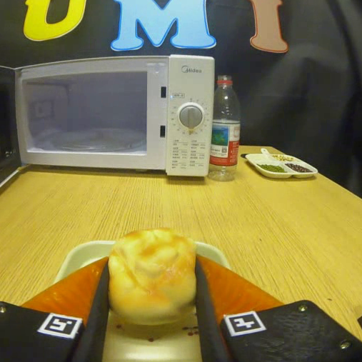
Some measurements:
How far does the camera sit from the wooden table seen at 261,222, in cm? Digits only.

30.8

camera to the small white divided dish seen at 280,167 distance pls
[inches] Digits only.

20.2

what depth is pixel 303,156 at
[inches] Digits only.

29.3

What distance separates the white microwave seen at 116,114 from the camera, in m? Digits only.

0.412

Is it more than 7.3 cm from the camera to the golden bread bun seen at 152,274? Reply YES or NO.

YES

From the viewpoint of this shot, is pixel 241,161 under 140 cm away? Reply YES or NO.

YES

